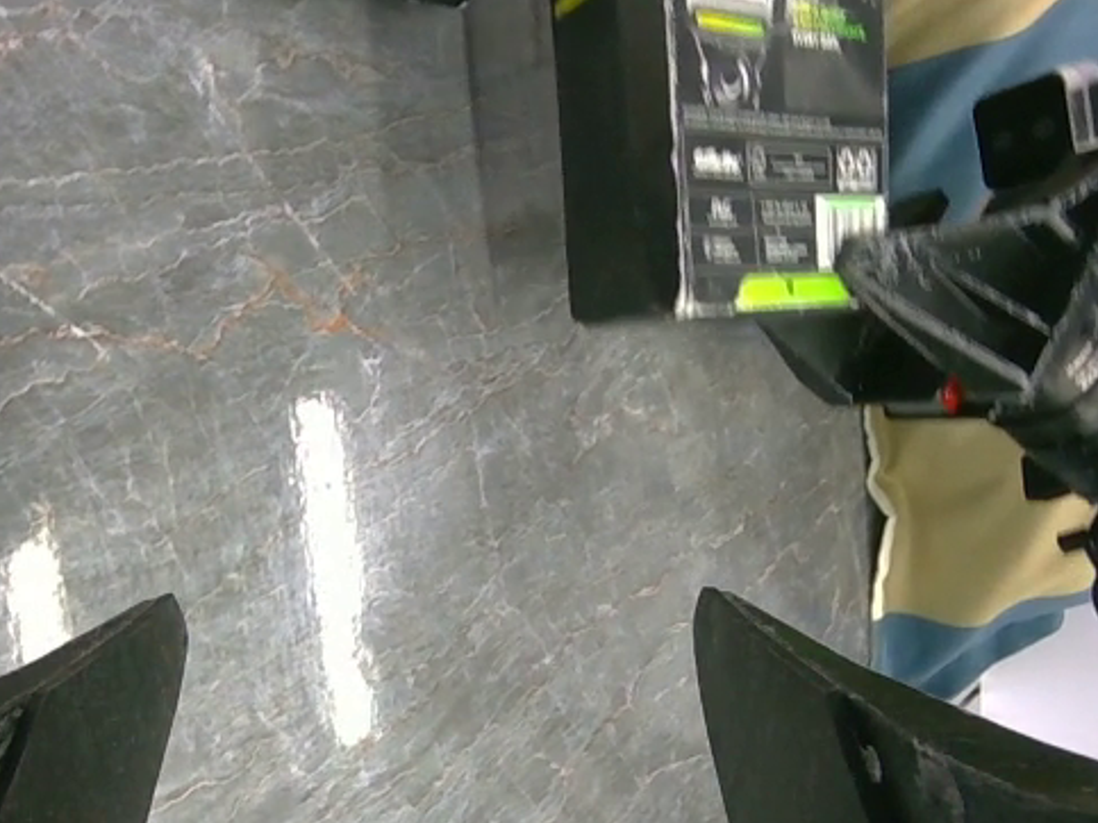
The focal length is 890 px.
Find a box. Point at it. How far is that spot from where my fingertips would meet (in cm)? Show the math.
Where the fingertips would meet: at (437, 615), depth ≈ 14.9 cm
Box: at (719, 78), depth ≈ 25.9 cm
Ahead = object depth − fingertip depth = 25.9 − 14.9 = 11.0 cm
Right of the fingertips ≈ 8.1 cm
Down from the fingertips ≈ -14.3 cm
Total distance = √(ahead² + right² + down²) = √(11.0² + 8.1² + (-14.3)²) = 19.8 cm
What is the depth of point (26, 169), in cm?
22.6
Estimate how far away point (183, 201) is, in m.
0.256
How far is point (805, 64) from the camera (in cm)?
27.4
